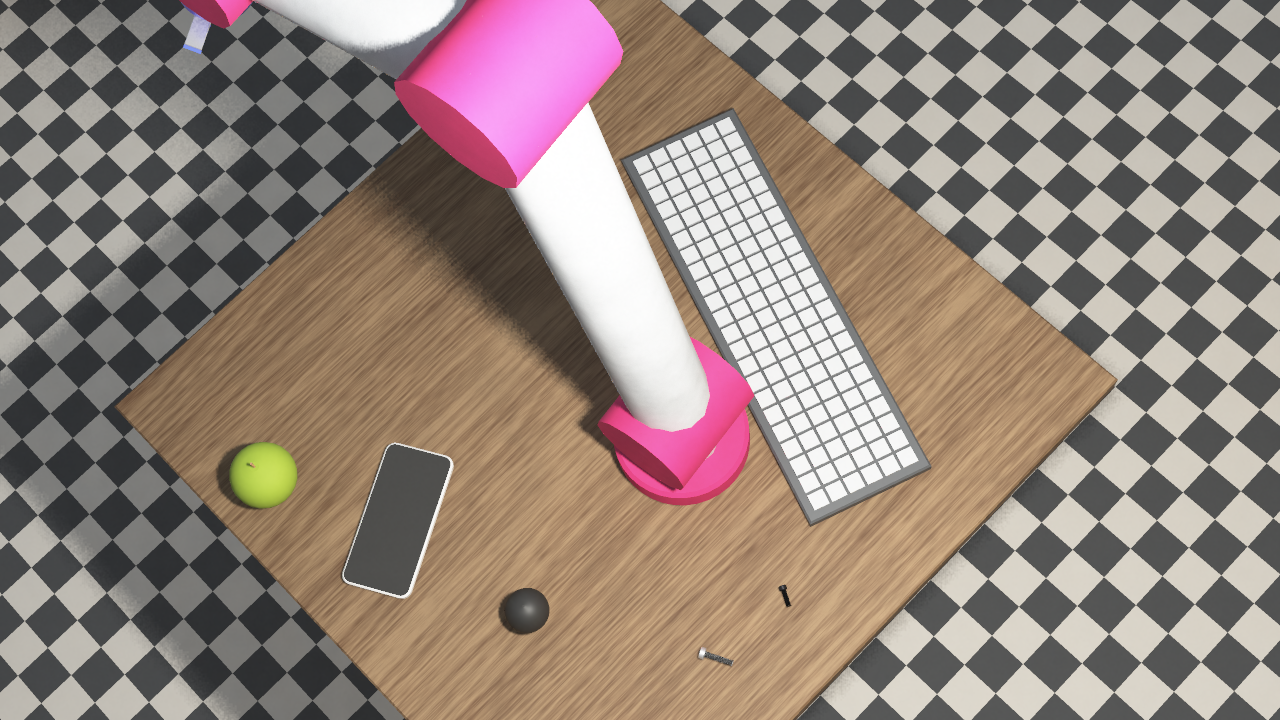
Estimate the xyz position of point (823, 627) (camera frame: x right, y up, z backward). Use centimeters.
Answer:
(17.3, -25.2, -161.7)

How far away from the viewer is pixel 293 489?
1.687 metres

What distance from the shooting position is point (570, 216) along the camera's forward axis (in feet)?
3.920

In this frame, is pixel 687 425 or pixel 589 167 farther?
pixel 687 425

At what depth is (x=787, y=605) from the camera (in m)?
1.621

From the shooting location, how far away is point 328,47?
9.025ft

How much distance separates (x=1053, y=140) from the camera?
2.583 meters

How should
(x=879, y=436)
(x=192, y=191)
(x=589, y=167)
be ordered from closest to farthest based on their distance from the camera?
(x=589, y=167)
(x=879, y=436)
(x=192, y=191)

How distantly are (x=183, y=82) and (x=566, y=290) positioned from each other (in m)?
1.639

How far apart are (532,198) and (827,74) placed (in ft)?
5.123

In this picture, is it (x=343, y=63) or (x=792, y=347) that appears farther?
(x=343, y=63)

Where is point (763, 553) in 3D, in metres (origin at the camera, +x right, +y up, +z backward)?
(0.118, -0.186, -1.646)

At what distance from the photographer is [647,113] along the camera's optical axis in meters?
1.814

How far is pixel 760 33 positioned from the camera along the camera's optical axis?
8.821 ft

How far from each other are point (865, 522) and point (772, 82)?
116.9 cm

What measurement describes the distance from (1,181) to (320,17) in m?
1.768

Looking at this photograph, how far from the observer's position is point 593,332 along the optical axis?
1374mm
